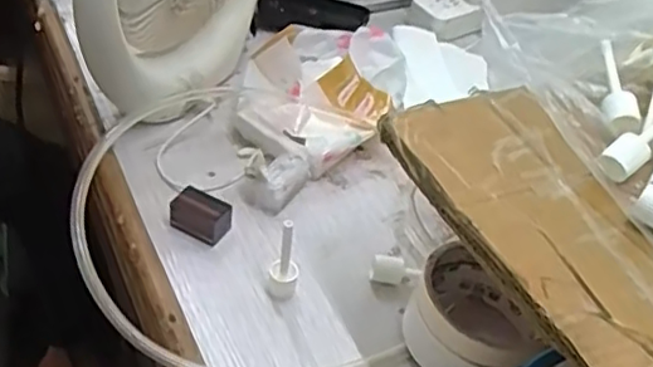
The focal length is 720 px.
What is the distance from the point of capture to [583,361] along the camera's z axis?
29.7 centimetres

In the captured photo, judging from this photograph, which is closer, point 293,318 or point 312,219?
point 293,318

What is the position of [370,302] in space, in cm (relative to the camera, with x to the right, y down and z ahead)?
(2.9, 8.0, 48.7)

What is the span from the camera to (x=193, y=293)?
0.481 m

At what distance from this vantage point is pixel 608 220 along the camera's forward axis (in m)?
0.363

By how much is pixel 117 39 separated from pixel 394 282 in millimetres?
266

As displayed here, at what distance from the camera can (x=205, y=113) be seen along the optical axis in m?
0.604

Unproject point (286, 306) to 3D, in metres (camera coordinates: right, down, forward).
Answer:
(-0.027, 0.081, 0.476)

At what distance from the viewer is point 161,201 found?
535mm

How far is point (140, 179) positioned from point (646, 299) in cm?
36.6

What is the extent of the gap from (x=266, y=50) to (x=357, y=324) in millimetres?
246

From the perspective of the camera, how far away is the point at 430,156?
0.390m

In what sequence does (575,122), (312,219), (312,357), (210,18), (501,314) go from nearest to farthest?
(575,122) < (312,357) < (501,314) < (312,219) < (210,18)

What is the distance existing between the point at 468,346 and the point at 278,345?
0.116 metres

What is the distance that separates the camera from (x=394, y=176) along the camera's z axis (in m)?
0.581

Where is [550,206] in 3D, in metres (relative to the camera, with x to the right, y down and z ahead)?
(0.112, 0.012, 0.366)

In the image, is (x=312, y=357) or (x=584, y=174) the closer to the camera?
(x=584, y=174)

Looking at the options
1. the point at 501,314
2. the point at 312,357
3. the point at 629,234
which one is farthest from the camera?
the point at 501,314

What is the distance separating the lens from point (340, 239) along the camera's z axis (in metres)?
0.534

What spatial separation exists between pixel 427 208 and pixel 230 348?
192mm

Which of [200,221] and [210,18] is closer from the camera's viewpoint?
[200,221]

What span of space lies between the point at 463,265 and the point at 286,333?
0.126 meters

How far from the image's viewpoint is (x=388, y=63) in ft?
2.001
